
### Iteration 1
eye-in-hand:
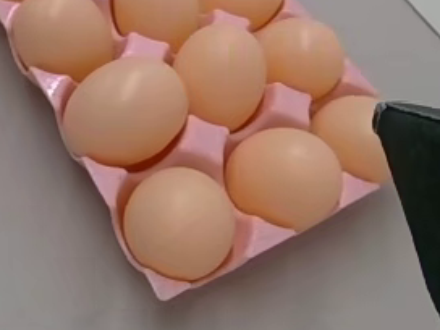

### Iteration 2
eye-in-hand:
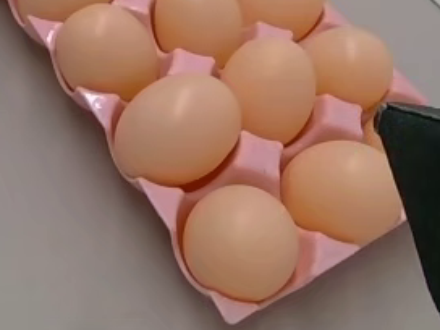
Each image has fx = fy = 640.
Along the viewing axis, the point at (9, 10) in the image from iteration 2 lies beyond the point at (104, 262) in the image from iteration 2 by 0.071 m.
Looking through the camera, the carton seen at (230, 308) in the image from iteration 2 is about 0.217 m away.
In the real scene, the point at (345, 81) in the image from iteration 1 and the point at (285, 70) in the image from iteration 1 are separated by 0.029 m, point to point.
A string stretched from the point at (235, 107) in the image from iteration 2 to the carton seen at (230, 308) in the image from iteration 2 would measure 0.073 m.
